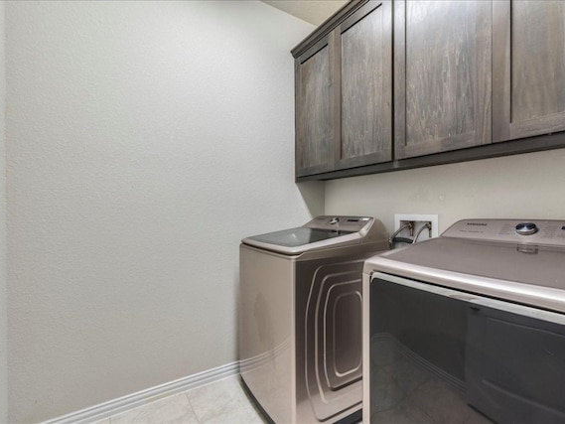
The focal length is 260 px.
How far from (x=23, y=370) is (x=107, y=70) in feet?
5.01

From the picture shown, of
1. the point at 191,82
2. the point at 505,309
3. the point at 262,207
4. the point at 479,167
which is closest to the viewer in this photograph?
the point at 505,309

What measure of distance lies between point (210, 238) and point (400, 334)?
1.19m

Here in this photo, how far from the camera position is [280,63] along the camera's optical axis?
1.89m

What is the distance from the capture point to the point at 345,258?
1.28 metres

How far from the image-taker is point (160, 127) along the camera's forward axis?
4.80 feet

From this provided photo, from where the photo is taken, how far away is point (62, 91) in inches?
47.4

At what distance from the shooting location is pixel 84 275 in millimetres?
1271

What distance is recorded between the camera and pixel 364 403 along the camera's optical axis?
96 centimetres

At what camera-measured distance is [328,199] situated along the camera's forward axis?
2125 millimetres

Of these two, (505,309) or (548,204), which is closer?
(505,309)

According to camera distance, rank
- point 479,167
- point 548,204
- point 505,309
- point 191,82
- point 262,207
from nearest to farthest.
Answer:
point 505,309, point 548,204, point 479,167, point 191,82, point 262,207

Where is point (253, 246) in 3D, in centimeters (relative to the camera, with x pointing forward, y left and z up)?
(142, 16, -19)

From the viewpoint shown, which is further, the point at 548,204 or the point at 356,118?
the point at 356,118

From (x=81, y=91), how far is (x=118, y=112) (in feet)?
0.58

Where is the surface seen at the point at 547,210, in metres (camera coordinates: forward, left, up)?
(1.07, -1.05, 0.01)

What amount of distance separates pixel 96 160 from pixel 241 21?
4.28 feet

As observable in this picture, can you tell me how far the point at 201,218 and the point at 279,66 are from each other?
1.26m

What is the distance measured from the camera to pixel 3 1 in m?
1.07

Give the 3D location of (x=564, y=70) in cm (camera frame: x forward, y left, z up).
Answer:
(81, -84, 43)

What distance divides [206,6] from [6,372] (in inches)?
86.6

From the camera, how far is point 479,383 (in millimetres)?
644

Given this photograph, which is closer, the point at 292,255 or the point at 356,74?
the point at 292,255
